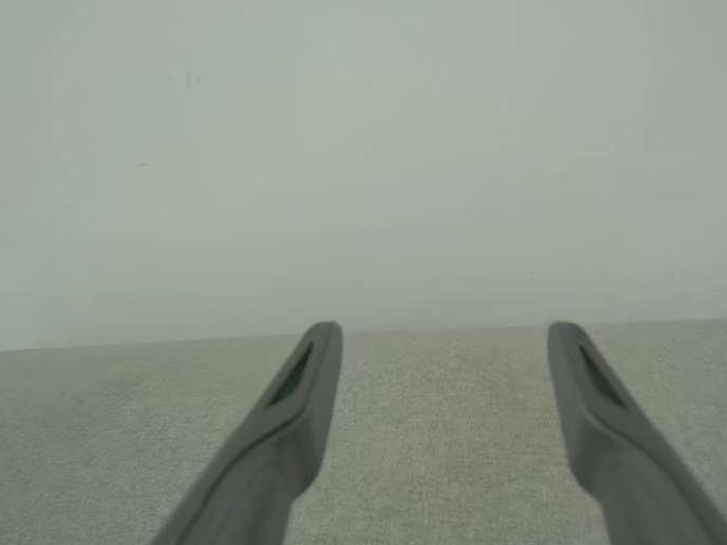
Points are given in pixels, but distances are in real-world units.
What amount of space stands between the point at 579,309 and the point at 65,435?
1.805 ft

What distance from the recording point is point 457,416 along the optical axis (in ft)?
1.119

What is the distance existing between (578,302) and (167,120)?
56.2 centimetres

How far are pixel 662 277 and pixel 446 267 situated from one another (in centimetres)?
26.6

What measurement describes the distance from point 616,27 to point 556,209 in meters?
0.199

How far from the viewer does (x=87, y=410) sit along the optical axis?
445mm

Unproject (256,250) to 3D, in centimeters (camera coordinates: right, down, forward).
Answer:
(-14.1, -2.9, 73.0)

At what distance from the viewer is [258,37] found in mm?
627

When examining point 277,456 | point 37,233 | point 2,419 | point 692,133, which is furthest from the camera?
point 37,233

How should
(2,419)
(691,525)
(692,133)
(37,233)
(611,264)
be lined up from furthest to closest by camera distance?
(37,233) → (611,264) → (692,133) → (2,419) → (691,525)

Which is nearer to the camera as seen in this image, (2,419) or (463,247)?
(2,419)

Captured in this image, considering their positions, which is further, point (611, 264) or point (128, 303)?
point (128, 303)

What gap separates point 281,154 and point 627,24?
1.359 ft

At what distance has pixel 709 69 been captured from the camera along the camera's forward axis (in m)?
0.505

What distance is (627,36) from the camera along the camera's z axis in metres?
0.518

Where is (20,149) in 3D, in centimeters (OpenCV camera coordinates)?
(-45.7, -16.4, 77.0)

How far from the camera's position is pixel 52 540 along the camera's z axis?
0.309m

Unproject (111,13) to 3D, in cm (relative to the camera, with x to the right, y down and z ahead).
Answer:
(-29.1, -30.1, 66.4)

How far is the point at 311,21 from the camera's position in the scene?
0.605m

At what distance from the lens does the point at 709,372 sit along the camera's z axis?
341mm

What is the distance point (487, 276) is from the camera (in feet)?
2.145

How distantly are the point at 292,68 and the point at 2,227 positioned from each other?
519 millimetres
